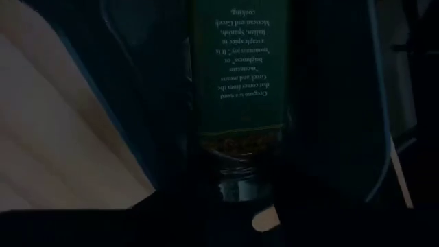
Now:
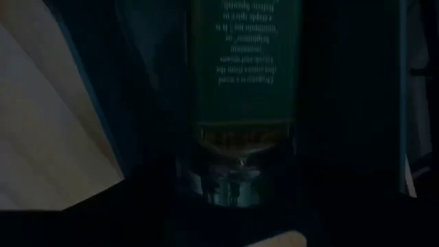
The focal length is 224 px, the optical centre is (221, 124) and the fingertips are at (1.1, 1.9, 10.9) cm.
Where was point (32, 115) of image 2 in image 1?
[34, 114]
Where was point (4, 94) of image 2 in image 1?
[4, 95]
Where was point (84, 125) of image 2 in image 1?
[86, 120]
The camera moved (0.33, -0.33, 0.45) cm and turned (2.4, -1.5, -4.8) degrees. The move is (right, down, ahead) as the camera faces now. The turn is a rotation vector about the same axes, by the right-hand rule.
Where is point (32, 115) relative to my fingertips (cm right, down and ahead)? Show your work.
In image 1: (34, 114)
Lens distortion: small
Without the rotation = (34, 114) rotated by (-2.4, 1.5, 4.8) degrees = (45, 108)
Disparity in x = 45 - 32 = 13 px
Pixels from centre = 45 - 221 = -176 px
Depth = (focal length * move right - pixels from centre * move ahead) / disparity = (224 * 0.33 - (-176) * 0.45) / 13 = (73.92 - (-79.2)) / 13 = 153.12 / 13 = 11.8 cm
Right of the camera = (x - centre x) * depth / focal length = (32 - 221) * 11.8 / 224 = -10.0 cm
Down from the camera = (y - centre y) * depth / focal length = (115 - 124) * 11.8 / 224 = -0.5 cm
Offset = (right, down, depth) - fingertips = (-10.0, -0.5, 11.8) - (1.1, 1.9, 10.9) = (-11.1, -2.4, 0.9) cm
Would the fingertips close on that exact spot? no
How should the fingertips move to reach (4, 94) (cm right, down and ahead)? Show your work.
In image 1: (4, 95)
Lens distortion: small
Without the rotation = (4, 95) rotated by (-2.4, 1.5, 4.8) degrees = (19, 88)
Disparity in x = 19 - 4 = 15 px
Pixels from centre = 19 - 221 = -202 px
Depth = (focal length * move right - pixels from centre * move ahead) / disparity = (224 * 0.33 - (-202) * 0.45) / 15 = (73.92 - (-90.9)) / 15 = 164.82 / 15 = 11.0 cm
Right of the camera = (x - centre x) * depth / focal length = (4 - 221) * 11.0 / 224 = -10.7 cm
Down from the camera = (y - centre y) * depth / focal length = (94 - 124) * 11.0 / 224 = -1.5 cm
Offset = (right, down, depth) - fingertips = (-10.7, -1.5, 11.0) - (1.1, 1.9, 10.9) = (-11.8, -3.4, 0.1) cm
Would the fingertips close on that exact spot? no
